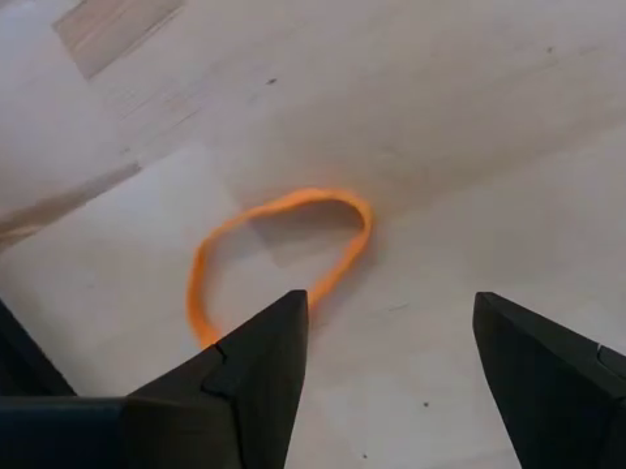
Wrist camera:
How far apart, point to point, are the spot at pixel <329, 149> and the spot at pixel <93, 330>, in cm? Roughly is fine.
Approximately 12 centimetres

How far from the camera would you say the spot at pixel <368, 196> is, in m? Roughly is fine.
Approximately 0.12 metres

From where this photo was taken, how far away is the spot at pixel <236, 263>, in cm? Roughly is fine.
Approximately 14 centimetres

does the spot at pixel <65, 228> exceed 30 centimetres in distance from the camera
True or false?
False

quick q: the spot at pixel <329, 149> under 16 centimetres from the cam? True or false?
True

